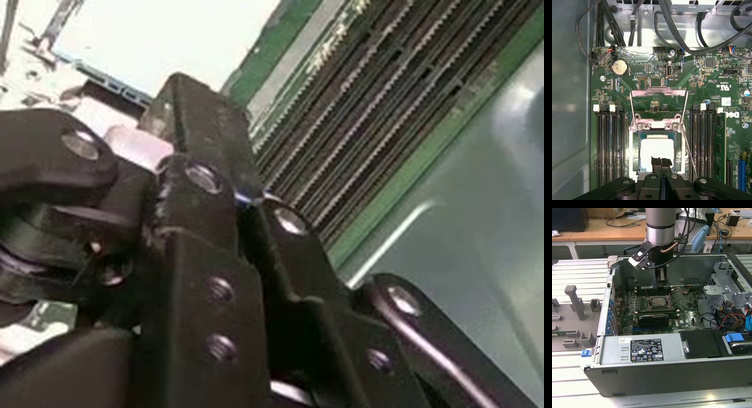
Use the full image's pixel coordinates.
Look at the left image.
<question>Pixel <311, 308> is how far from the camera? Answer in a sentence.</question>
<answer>Pixel <311, 308> lies at roughly 108 mm from the camera.</answer>
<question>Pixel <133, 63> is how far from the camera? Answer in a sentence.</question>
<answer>Pixel <133, 63> lies at roughly 209 mm from the camera.</answer>
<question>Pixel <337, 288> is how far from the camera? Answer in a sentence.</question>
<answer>Pixel <337, 288> lies at roughly 126 mm from the camera.</answer>
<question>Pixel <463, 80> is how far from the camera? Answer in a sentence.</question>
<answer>Pixel <463, 80> lies at roughly 228 mm from the camera.</answer>
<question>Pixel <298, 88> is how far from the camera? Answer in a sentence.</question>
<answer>Pixel <298, 88> lies at roughly 228 mm from the camera.</answer>
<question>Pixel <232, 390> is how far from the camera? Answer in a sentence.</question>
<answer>Pixel <232, 390> lies at roughly 81 mm from the camera.</answer>
